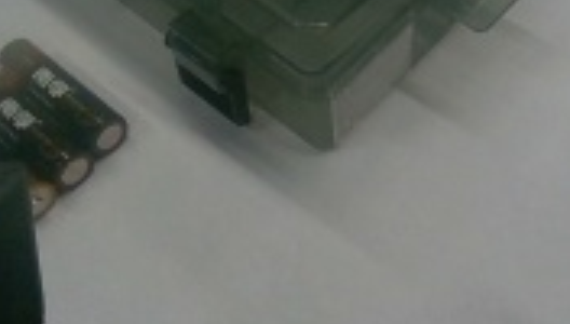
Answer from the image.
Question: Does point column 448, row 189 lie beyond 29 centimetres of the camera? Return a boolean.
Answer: false

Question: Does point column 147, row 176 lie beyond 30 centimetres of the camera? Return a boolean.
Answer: false

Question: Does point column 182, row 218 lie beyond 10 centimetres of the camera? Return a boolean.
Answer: true

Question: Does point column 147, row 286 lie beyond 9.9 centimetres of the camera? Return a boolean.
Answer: true

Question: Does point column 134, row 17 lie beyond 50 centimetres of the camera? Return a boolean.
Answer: false

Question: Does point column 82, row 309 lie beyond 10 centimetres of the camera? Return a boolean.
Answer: true

